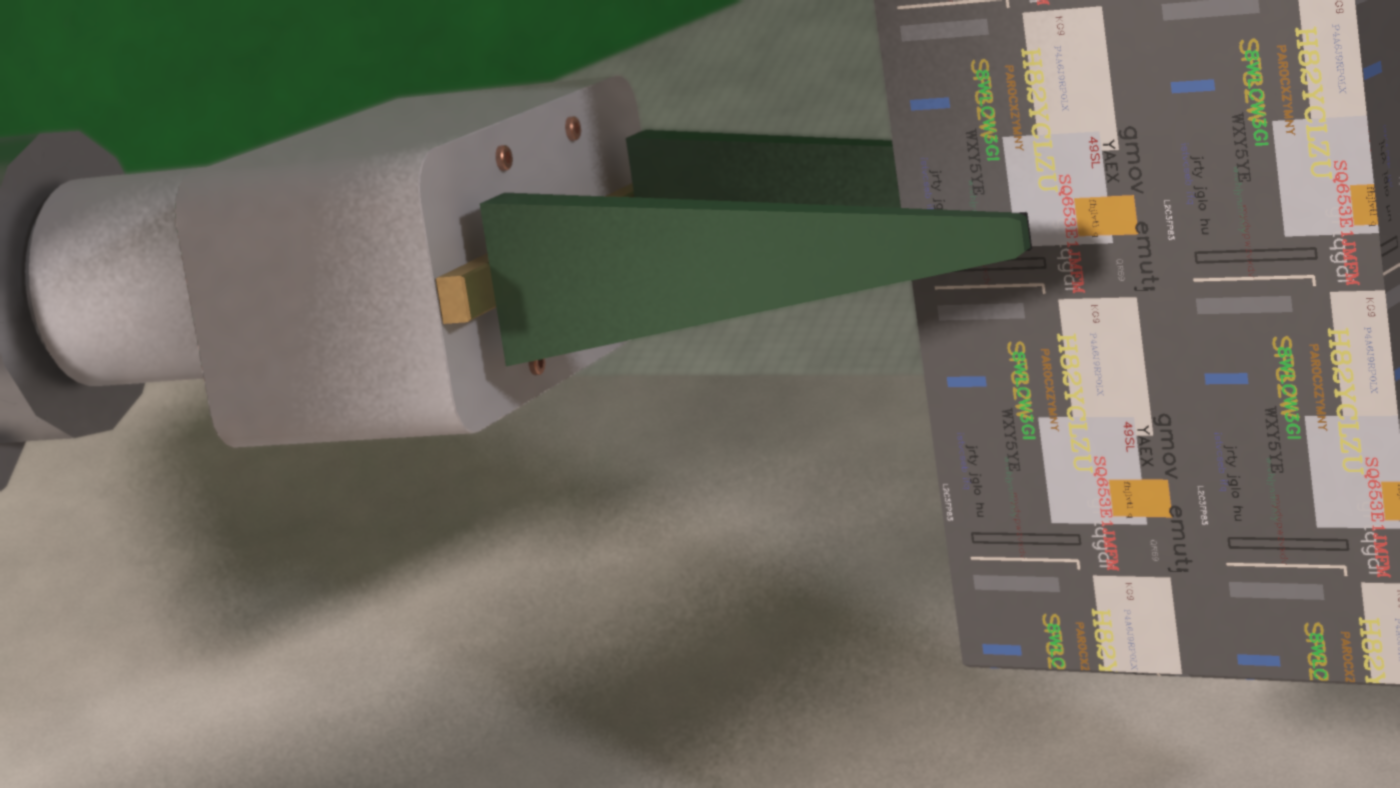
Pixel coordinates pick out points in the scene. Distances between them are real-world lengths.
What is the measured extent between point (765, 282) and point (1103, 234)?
6.2cm

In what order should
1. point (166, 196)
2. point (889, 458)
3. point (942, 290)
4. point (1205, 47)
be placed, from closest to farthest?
point (1205, 47), point (942, 290), point (166, 196), point (889, 458)

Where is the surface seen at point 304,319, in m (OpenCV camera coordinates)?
(-0.075, -0.014, 0.602)

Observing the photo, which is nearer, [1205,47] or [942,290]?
[1205,47]

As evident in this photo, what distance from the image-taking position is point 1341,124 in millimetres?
549

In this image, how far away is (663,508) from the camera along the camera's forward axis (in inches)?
31.00

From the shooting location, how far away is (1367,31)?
546mm

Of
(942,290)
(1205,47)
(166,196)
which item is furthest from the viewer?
(166,196)

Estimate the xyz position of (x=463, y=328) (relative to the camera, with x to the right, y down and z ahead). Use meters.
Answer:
(-0.044, -0.012, 0.601)

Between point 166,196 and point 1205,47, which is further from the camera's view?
point 166,196

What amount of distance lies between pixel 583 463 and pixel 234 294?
0.217m

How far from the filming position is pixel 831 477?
786 millimetres

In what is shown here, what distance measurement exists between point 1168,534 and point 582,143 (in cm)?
15.1

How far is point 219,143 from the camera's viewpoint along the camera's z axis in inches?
111.36

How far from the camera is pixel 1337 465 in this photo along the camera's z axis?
565 mm

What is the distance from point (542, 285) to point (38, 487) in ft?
0.972

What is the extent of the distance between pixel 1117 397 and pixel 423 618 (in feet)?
0.772

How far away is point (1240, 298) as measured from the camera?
56.7 centimetres

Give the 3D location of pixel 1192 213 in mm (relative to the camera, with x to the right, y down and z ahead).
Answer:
(88, -32, 568)

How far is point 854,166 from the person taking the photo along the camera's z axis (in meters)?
0.645

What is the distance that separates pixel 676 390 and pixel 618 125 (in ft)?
0.561

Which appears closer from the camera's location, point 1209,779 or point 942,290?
point 942,290

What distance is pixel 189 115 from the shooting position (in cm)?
280.3
